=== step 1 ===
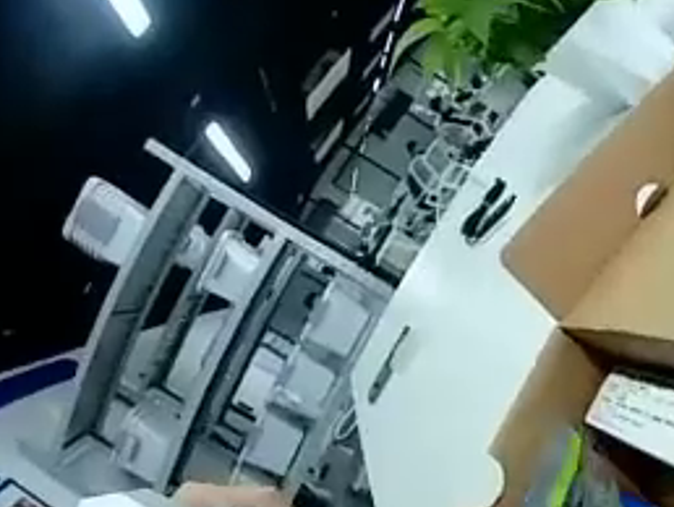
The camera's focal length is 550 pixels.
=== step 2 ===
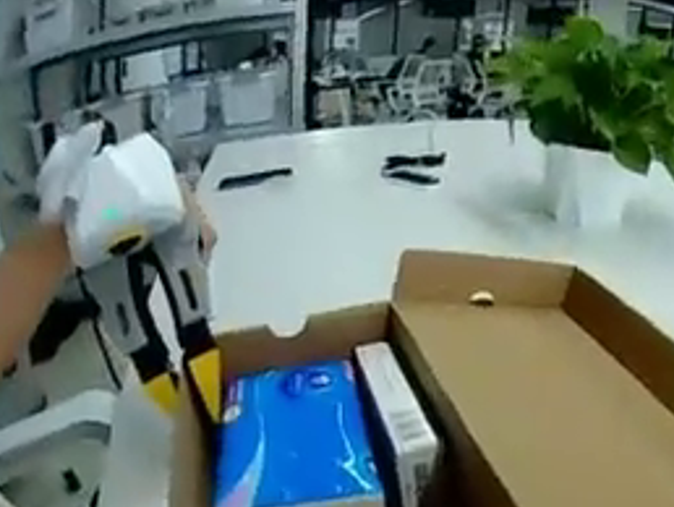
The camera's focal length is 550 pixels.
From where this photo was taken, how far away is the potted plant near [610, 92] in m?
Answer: 0.70
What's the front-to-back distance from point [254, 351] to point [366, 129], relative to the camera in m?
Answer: 1.42
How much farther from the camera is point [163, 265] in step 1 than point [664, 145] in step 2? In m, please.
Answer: 1.98
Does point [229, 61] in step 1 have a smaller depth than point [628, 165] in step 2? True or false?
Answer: False
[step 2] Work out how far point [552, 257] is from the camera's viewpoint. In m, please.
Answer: 0.69
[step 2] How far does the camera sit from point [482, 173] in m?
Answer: 1.15
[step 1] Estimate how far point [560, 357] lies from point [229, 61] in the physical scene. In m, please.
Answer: 4.19
